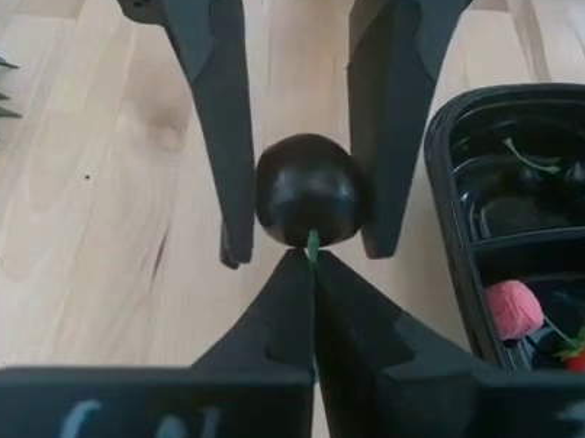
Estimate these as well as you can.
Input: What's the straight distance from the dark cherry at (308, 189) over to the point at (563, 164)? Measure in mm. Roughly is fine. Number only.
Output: 249
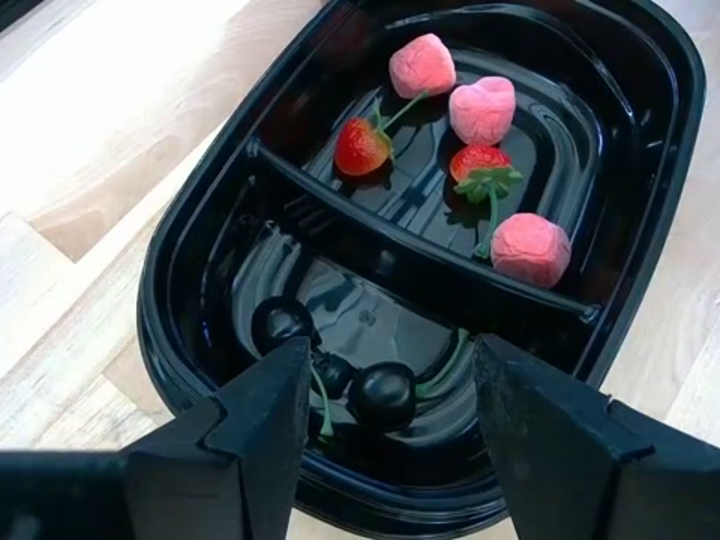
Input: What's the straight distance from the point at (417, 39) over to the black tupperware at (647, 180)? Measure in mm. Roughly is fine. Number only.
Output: 124
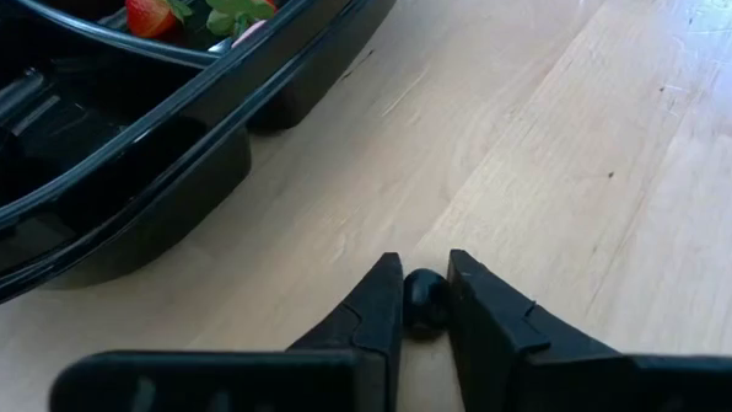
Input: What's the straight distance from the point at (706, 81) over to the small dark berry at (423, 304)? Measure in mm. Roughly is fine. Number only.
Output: 110
